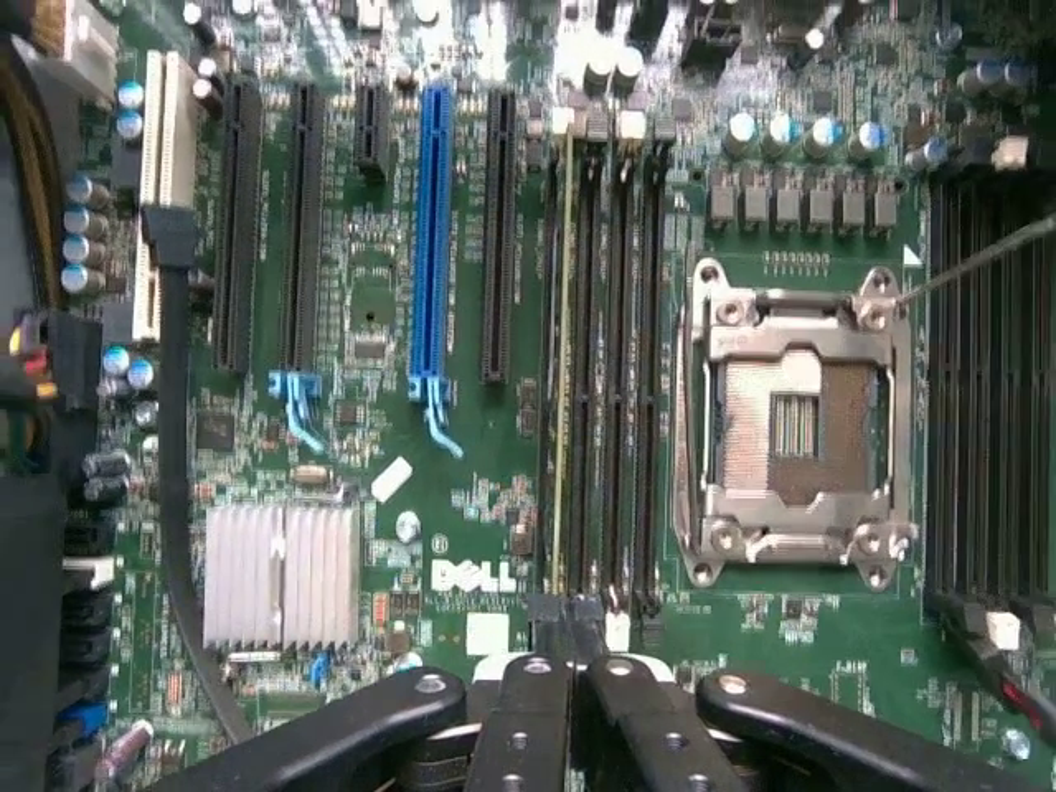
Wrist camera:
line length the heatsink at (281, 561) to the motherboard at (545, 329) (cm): 10.7
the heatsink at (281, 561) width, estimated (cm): 4.5
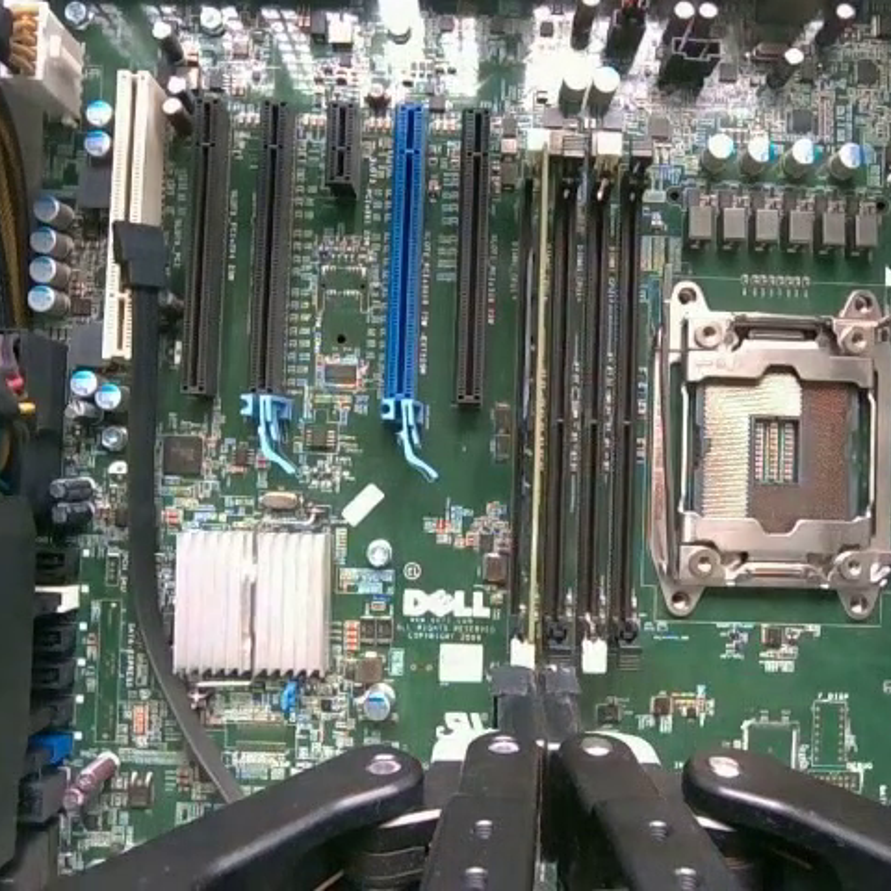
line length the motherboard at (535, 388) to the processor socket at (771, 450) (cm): 7.6
